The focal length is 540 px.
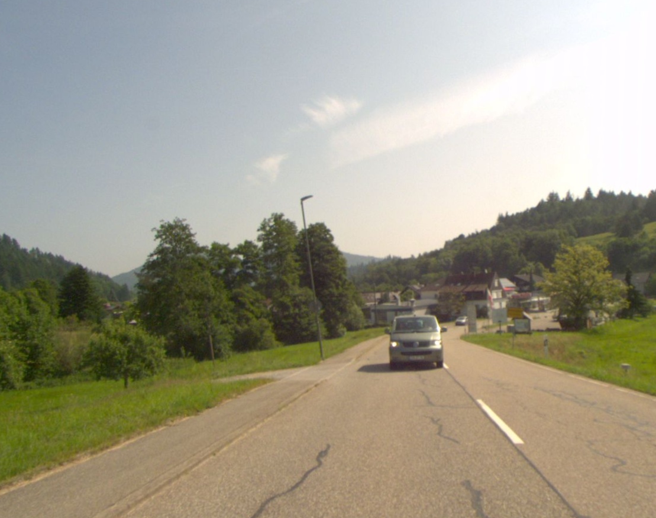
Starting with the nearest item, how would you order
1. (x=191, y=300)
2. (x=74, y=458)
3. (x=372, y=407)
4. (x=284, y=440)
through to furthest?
(x=74, y=458)
(x=284, y=440)
(x=372, y=407)
(x=191, y=300)

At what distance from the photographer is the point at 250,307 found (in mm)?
79768

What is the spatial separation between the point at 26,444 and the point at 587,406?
9.76m

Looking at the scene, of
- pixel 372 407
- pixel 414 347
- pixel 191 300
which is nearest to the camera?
pixel 372 407

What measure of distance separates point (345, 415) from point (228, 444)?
2.78 metres

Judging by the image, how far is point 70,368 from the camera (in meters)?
54.8

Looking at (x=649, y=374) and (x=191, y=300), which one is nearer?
(x=649, y=374)

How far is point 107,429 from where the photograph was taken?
29.4 feet

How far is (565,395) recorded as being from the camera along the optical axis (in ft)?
38.4

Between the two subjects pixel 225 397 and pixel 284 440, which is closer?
pixel 284 440

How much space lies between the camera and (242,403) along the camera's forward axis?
12.1 metres

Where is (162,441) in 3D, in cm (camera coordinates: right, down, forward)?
(-241, 279, 836)

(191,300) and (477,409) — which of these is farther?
(191,300)

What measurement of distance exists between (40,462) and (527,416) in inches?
290

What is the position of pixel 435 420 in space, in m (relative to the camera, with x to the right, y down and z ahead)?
(1.96, 2.85, 9.10)

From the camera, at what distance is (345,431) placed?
844 centimetres

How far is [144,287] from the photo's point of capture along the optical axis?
71.7 metres

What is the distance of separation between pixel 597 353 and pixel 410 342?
31.0 m

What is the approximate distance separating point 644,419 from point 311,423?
5924 millimetres

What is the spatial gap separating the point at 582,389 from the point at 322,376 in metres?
8.81

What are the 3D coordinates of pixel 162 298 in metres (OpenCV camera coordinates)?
(-18.68, 4.98, 67.37)

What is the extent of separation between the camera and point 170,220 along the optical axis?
71.6 metres

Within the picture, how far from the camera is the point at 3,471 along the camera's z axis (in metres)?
6.23
